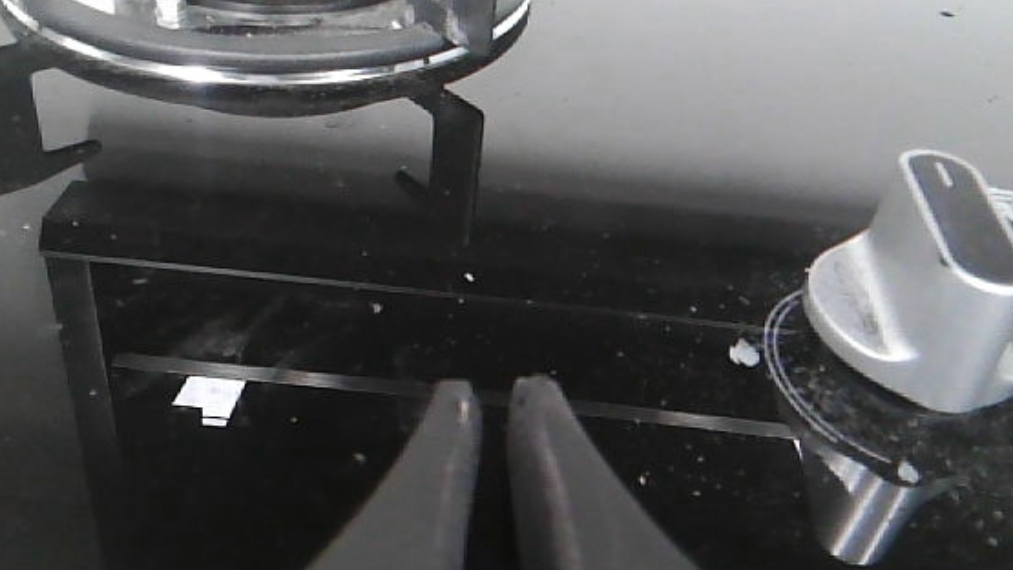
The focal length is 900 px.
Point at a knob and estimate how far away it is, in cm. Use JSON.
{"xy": [922, 298], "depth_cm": 15.7}
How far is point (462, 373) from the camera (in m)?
0.180
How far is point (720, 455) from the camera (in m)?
0.166
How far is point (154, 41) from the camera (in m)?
0.256
